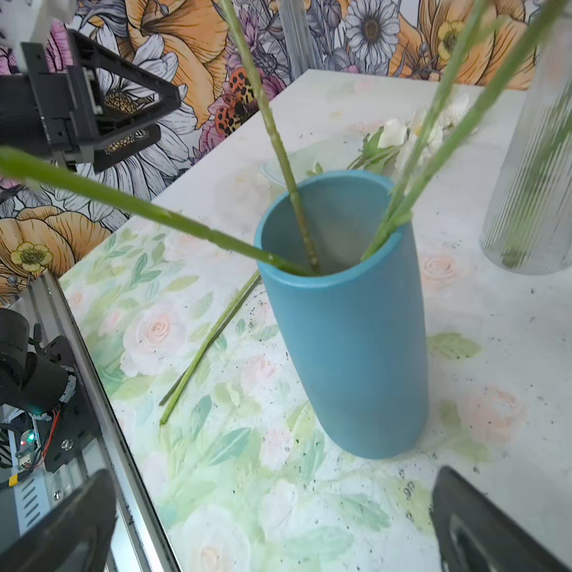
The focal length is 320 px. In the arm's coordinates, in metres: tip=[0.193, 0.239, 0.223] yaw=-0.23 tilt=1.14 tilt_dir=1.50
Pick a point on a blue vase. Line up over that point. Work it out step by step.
Blue vase: at (350, 316)
Where the gripper would land: (359, 533)
Error right in the image ≈ 0.031 m (measured in the arm's xy plane; from this camera angle, the point appears left of the landing spot)
Error up in the image ≈ 0.062 m
Image right, in the arm's axes = (cos(yaw), sin(yaw)) = (cos(-0.23), sin(-0.23)) = (0.974, -0.228)
Image up, in the arm's axes = (-sin(yaw), cos(yaw)) = (0.228, 0.974)
Move = error right × image right + error up × image up = 0.031 × (0.974, -0.228) + 0.062 × (0.228, 0.974) = (0.044, 0.053) m
Target = tip + move = (0.193, 0.239) + (0.044, 0.053) = (0.237, 0.292) m
Length of the move = √(0.044² + 0.053²) = 0.069 m
Lined up before the move (within 0.02 m)? 0.069 ≥ 0.02, so no
